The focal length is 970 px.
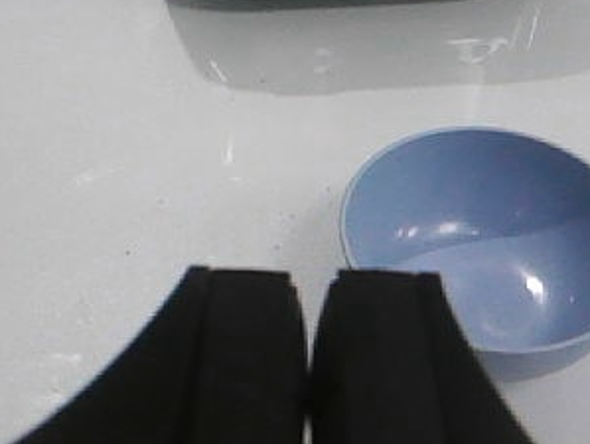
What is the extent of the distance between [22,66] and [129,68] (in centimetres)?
6.6

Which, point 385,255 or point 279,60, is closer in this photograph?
point 385,255

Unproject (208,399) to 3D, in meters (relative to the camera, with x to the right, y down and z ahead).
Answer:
(-0.008, 0.016, 0.091)

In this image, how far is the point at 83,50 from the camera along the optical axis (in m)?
0.613

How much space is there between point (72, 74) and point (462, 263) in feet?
0.894

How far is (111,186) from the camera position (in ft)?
1.734

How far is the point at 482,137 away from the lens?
476 mm

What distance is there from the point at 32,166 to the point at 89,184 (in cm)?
3.7

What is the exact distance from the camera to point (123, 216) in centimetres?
51.4

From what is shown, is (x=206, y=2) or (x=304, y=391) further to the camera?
(x=206, y=2)

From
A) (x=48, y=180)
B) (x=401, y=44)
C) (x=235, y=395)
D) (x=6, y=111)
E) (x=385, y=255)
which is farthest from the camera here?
(x=401, y=44)

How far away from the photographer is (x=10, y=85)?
588 mm

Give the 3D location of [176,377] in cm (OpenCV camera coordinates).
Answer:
(-1.1, 1.4, 9.3)

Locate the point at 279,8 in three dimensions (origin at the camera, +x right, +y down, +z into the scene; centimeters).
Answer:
(-1.1, -14.3, 64.1)

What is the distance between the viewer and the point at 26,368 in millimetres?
450

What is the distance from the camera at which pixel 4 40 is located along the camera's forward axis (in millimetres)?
620

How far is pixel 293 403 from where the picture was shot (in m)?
0.091

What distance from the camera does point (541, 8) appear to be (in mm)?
639

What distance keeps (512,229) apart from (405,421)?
410 mm

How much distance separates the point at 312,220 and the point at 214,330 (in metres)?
0.409

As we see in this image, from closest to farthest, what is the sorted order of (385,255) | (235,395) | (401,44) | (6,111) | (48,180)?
1. (235,395)
2. (385,255)
3. (48,180)
4. (6,111)
5. (401,44)

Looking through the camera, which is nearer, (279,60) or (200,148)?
(200,148)

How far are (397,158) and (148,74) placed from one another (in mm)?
198
